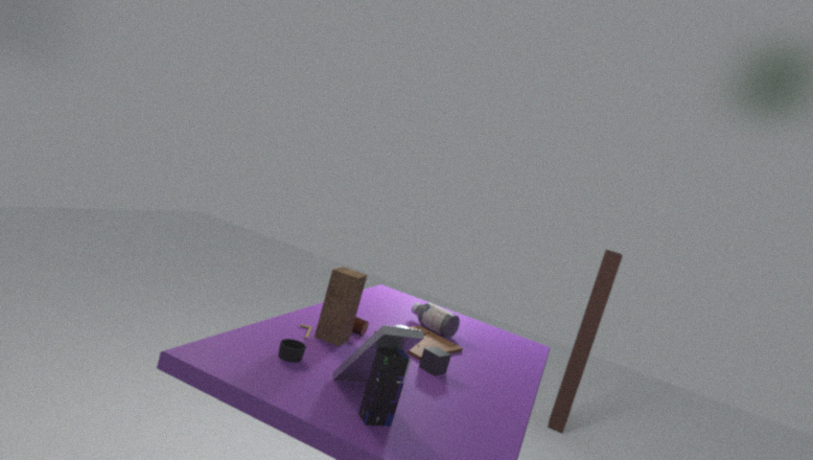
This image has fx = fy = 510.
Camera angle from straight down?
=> 84°
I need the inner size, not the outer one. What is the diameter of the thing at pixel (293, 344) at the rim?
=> 3.9 centimetres
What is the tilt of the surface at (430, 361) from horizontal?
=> 90°
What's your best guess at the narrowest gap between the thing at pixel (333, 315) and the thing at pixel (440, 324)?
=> 26.7 centimetres
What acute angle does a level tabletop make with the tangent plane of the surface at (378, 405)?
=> 90°
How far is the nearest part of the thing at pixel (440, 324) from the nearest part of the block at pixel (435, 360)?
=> 19.0 centimetres
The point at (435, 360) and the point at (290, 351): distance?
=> 28.1 centimetres
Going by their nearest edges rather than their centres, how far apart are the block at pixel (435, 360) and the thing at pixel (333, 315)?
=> 15.0 centimetres
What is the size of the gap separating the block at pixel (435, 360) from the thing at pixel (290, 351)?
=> 23.6 centimetres
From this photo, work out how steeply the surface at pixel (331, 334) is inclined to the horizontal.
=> 90°
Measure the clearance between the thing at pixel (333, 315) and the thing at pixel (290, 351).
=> 10.1 centimetres
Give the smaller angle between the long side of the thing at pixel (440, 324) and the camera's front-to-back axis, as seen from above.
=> 50°
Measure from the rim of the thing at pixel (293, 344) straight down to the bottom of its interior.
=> 2.1 centimetres
